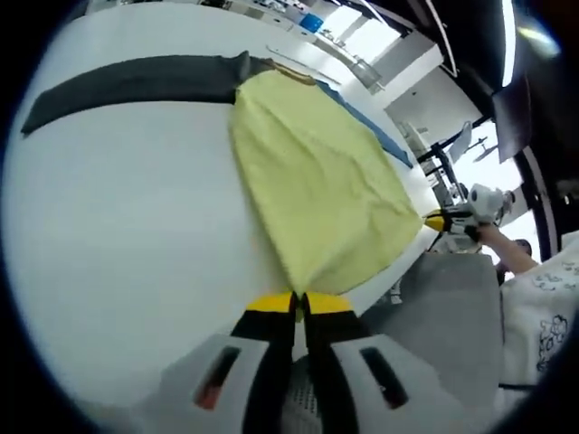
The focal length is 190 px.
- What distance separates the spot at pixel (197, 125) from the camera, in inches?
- roughly 6.1 inches
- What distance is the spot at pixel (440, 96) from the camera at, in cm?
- roughly 317.7 centimeters
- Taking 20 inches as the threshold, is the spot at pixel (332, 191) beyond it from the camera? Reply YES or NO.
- NO
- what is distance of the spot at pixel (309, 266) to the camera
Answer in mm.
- roughly 153 millimeters
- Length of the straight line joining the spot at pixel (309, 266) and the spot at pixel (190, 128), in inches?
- roughly 6.6 inches
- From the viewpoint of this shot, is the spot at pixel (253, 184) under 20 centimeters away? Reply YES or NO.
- YES
